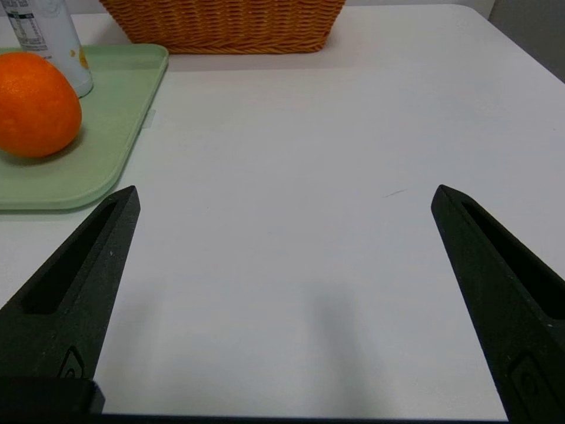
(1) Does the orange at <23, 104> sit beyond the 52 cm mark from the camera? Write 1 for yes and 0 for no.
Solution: 0
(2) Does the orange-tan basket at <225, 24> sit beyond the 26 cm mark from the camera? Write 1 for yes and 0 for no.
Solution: 1
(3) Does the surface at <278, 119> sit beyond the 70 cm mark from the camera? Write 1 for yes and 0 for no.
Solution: 0
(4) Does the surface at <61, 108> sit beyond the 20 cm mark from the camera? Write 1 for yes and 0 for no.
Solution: 1
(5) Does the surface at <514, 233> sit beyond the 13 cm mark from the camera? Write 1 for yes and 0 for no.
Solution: 1
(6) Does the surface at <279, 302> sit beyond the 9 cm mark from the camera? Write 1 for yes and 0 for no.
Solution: 1
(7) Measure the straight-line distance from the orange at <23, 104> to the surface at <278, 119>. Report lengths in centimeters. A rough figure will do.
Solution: roughly 20 cm
